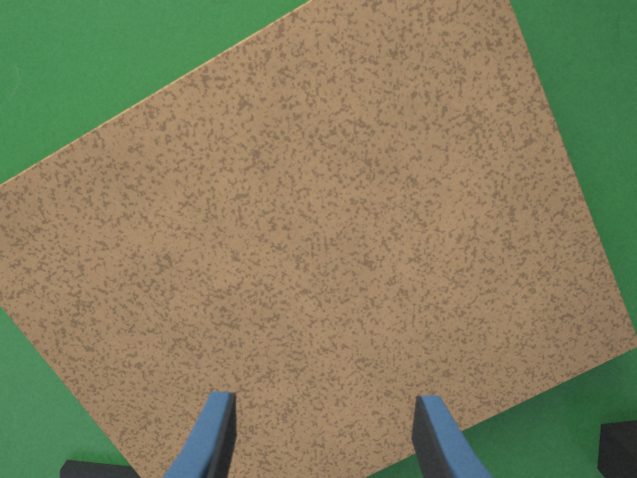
As far as I can tell, the box @ (x=317, y=242) is 18.7 cm from the camera.
The surface at (x=474, y=286) appears at a camera distance of 19.6 cm.
The surface at (x=368, y=84) sits 17.1 cm from the camera.
Measured in 3D, the distance from the box @ (x=317, y=242) to the surface at (x=368, y=84) is 6.9 cm.
Relative to the camera, the surface at (x=165, y=437) sits at a depth of 20.9 cm.
distance from the surface at (x=633, y=23) to the surface at (x=54, y=14) is roughly 26.1 cm
The range from the camera to the surface at (x=378, y=73) is 17.1 cm.
The photo places the surface at (x=98, y=369) at a depth of 19.8 cm.
